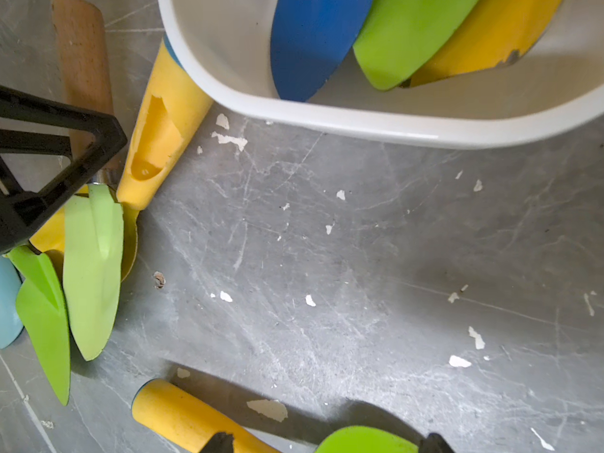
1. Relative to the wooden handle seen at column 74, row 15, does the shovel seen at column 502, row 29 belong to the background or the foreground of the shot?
the foreground
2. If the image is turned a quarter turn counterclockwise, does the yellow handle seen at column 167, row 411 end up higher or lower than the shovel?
lower
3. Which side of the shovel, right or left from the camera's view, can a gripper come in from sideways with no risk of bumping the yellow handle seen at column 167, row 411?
right
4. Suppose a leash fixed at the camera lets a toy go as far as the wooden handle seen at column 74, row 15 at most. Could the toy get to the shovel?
yes
